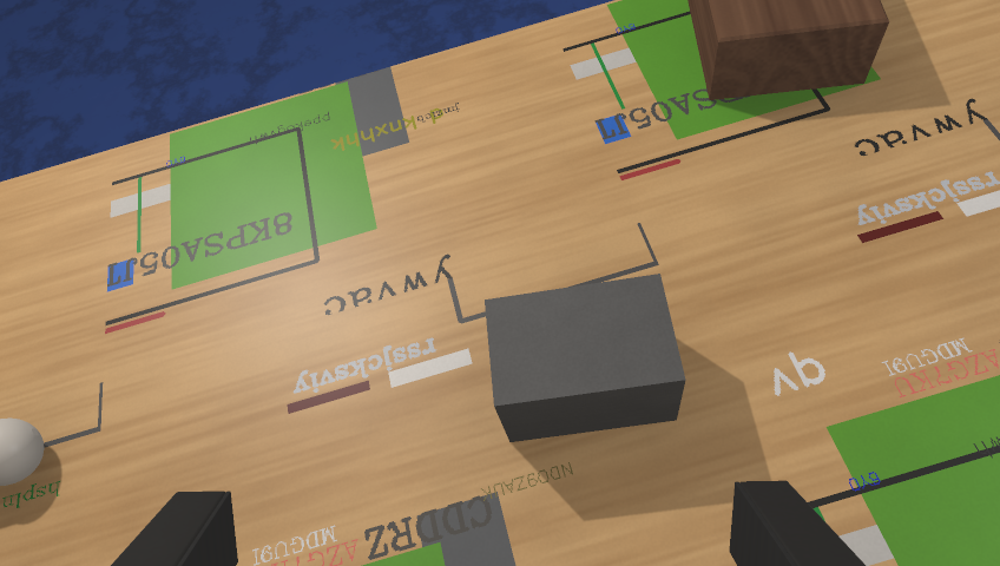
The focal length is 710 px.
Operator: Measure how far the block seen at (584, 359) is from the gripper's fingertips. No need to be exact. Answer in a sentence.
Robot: The block seen at (584, 359) is 7 cm away.
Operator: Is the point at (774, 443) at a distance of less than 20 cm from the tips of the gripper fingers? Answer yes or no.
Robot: Yes.
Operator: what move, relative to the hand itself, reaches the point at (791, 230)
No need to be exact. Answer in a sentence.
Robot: I'd say 10 cm to the right, 3 cm up and 11 cm forward.
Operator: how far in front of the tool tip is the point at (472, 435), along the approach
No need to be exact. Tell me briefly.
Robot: Roughly 8 cm.
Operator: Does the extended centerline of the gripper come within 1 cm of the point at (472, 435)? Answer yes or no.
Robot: No.
